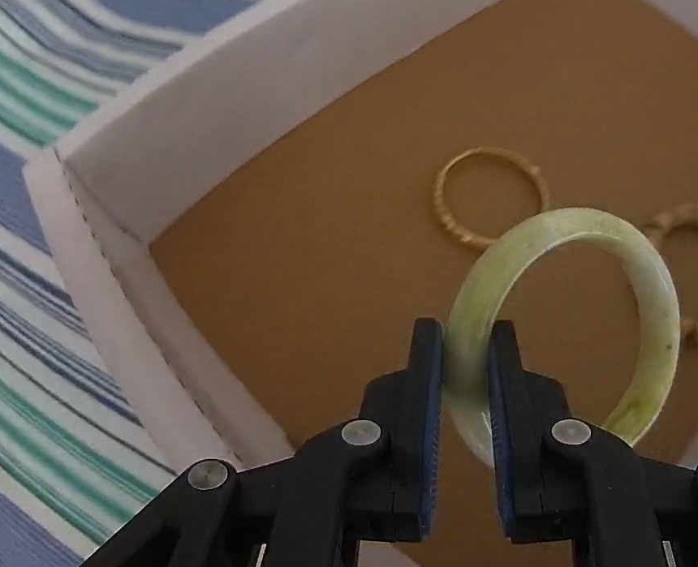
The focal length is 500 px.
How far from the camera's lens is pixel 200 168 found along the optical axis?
26.5 cm

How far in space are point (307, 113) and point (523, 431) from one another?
0.852 ft

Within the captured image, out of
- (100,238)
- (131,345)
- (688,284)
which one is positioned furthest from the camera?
(688,284)

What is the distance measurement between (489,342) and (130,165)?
0.193m

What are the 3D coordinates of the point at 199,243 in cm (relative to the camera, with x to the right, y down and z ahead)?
(-8.6, -2.0, 27.6)

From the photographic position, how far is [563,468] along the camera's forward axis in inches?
2.81

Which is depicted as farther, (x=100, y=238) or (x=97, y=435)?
(x=97, y=435)

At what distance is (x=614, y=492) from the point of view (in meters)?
0.061

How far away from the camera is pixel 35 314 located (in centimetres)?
27.2

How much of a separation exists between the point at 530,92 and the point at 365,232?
0.495ft

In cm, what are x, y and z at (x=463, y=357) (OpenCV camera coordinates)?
(2.5, 1.7, 11.1)

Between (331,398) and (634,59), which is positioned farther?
(634,59)

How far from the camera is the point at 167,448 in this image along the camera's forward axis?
0.141m

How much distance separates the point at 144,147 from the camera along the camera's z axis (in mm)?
223

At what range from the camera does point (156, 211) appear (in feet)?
0.869

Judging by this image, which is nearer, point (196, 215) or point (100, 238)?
point (100, 238)

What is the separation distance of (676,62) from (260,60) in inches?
12.60

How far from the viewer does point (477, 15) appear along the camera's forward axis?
32.9 centimetres

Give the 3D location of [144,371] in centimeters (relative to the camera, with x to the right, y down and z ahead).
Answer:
(-6.7, 3.0, 15.1)

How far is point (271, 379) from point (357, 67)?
0.192 m

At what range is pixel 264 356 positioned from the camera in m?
0.251

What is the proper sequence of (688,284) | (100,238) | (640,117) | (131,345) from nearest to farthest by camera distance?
(131,345) < (100,238) < (688,284) < (640,117)

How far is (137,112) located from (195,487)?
18.1 centimetres
